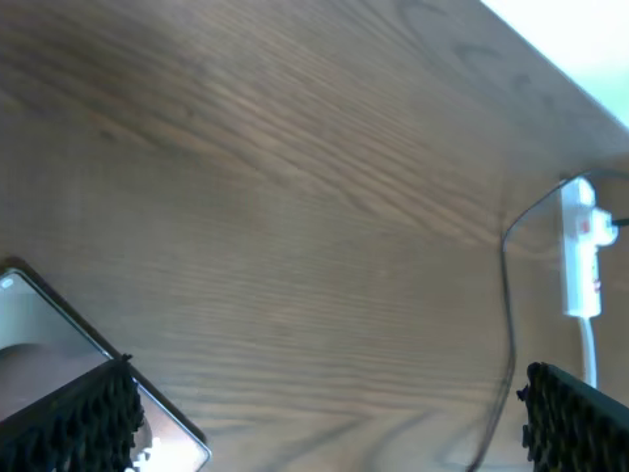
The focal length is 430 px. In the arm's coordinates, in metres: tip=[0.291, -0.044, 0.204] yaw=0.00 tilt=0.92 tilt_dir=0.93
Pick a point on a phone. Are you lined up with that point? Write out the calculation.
Phone: pixel (12, 345)
Going straight down, the gripper lands at: (123, 352)
Offset right in the image ≈ -0.056 m
Offset up in the image ≈ 0.004 m
Image right, in the arm's axes = (cos(yaw), sin(yaw)) = (cos(0.00), sin(0.00)) = (1.000, 0.000)
Image up, in the arm's axes = (-sin(yaw), cos(yaw)) = (0.000, 1.000)
Move = offset right * image right + offset up * image up = -0.056 * (1.000, 0.000) + 0.004 * (0.000, 1.000) = (-0.056, 0.004) m
New position = tip + move = (0.291, -0.044) + (-0.056, 0.004) = (0.235, -0.040) m
Distance to move = sqrt((-0.056)^2 + 0.004^2) = 0.056 m
Lined up (within 0.02 m)? 0.056 >= 0.02, so no
